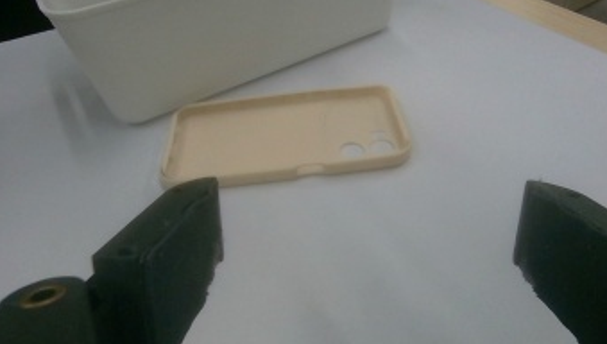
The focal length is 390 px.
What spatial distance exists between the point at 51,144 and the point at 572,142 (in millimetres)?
379

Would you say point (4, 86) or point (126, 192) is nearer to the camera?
point (126, 192)

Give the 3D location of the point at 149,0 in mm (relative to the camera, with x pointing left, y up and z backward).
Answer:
(96, 108, -252)

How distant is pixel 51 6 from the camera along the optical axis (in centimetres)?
27.1

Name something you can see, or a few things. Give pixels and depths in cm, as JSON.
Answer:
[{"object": "tan case", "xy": [285, 137], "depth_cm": 28.5}, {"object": "white bin", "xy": [176, 38], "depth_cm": 27.6}]

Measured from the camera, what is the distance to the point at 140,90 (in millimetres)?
288

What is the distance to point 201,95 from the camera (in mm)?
316

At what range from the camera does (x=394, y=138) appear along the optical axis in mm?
275

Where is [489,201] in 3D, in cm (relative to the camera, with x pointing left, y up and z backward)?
(-11.5, -1.8, -23.1)

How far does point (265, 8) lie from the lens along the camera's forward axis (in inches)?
11.62

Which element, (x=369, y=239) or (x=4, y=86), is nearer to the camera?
(x=369, y=239)

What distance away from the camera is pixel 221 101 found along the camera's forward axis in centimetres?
31.0

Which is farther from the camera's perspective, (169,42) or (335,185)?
(169,42)

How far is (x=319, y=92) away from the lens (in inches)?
12.13

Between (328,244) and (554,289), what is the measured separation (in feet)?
0.48

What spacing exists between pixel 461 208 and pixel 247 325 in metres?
0.14

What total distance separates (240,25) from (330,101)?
3.43 inches

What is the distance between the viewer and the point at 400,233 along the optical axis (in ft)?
0.73
